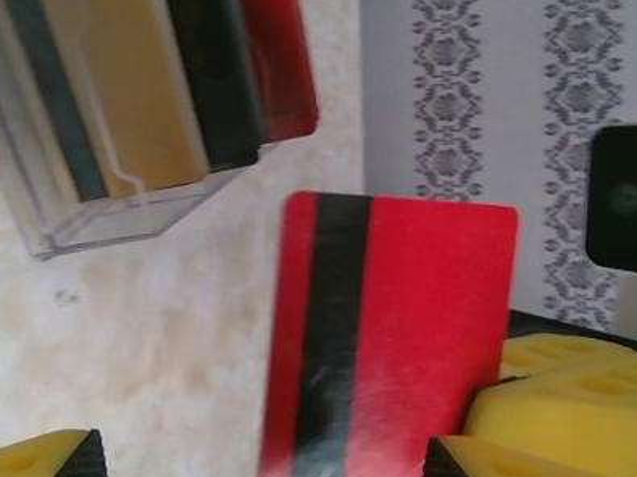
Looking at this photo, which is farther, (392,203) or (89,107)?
(89,107)

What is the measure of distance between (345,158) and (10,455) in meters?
0.53

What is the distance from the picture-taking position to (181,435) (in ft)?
1.10

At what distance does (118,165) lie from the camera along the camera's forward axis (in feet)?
0.75

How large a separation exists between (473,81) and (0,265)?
572mm

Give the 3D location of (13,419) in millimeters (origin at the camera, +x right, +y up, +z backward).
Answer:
(-112, -67, -225)

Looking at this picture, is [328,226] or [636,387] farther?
[636,387]

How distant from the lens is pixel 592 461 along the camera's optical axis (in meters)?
0.12

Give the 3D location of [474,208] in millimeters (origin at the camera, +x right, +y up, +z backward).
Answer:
(27, 5, -113)

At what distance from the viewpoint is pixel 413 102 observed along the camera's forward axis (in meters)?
0.71

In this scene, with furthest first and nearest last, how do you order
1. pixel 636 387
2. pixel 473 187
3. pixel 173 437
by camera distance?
pixel 473 187
pixel 173 437
pixel 636 387

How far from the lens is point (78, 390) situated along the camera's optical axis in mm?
258

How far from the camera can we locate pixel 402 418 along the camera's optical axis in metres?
0.11

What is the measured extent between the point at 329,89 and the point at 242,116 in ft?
1.06

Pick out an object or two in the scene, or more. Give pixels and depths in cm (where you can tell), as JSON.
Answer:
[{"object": "clear plastic rack", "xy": [54, 203]}, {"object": "red credit card", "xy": [392, 374], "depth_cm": 11.1}]

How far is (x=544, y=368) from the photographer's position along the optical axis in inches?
5.39

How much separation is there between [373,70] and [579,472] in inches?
26.80

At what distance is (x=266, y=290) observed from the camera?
1.427 feet
